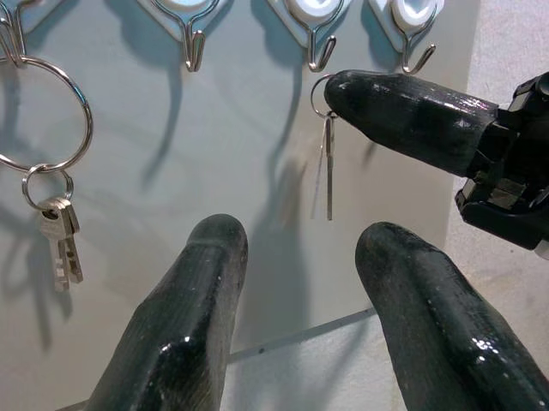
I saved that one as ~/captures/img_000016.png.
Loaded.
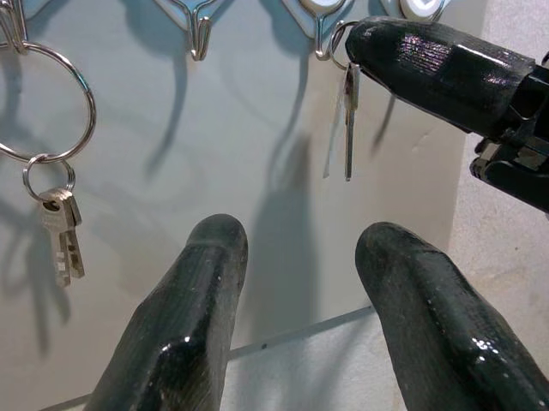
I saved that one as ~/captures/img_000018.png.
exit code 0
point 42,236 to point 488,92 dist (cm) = 18
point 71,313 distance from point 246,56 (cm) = 14
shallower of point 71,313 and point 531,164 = point 531,164
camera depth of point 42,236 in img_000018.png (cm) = 14
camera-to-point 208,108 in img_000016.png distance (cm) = 16
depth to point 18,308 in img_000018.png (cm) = 15
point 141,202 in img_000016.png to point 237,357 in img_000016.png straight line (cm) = 12
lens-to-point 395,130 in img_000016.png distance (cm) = 14
